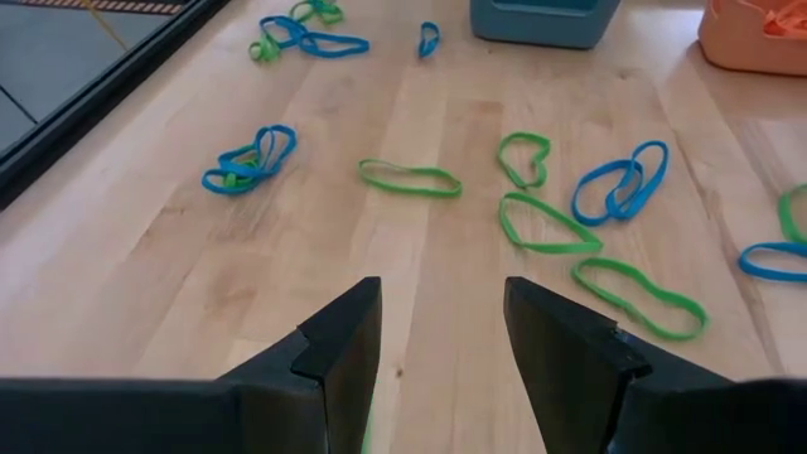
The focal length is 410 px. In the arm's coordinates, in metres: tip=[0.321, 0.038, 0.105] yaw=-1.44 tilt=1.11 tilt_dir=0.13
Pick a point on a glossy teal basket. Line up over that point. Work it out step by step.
Glossy teal basket: pixel (545, 23)
Going straight down, the gripper lands at: (431, 435)
Offset right in the image ≈ 0.127 m
Offset up in the image ≈ 0.369 m
Image right, in the arm's axes = (cos(yaw), sin(yaw)) = (cos(-1.44), sin(-1.44)) = (0.130, -0.991)
Image up, in the arm's axes = (-sin(yaw), cos(yaw)) = (0.991, 0.130)
Move = offset right · image right + offset up · image up = 0.127 · (0.130, -0.991) + 0.369 · (0.991, 0.130) = (0.382, -0.078) m
Goal = tip + move = (0.321, 0.038) + (0.382, -0.078) = (0.703, -0.040) m
Length of the move = √(0.382² + (-0.078)²) = 0.390 m
Already lined up (within 0.02 m)? 0.390 ≥ 0.02, so no
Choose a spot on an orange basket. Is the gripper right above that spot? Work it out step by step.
Orange basket: pixel (752, 32)
Going straight down, the gripper lands at: (431, 435)
Offset right in the image ≈ 0.297 m
Offset up in the image ≈ 0.316 m
Image right, in the arm's axes = (cos(yaw), sin(yaw)) = (cos(-1.44), sin(-1.44)) = (0.130, -0.991)
Image up, in the arm's axes = (-sin(yaw), cos(yaw)) = (0.991, 0.130)
Move = offset right · image right + offset up · image up = 0.297 · (0.130, -0.991) + 0.316 · (0.991, 0.130) = (0.352, -0.253) m
Goal = tip + move = (0.321, 0.038) + (0.352, -0.253) = (0.673, -0.215) m
Length of the move = √(0.352² + (-0.253)²) = 0.433 m
Lined up (within 0.02 m)? 0.433 ≥ 0.02, so no
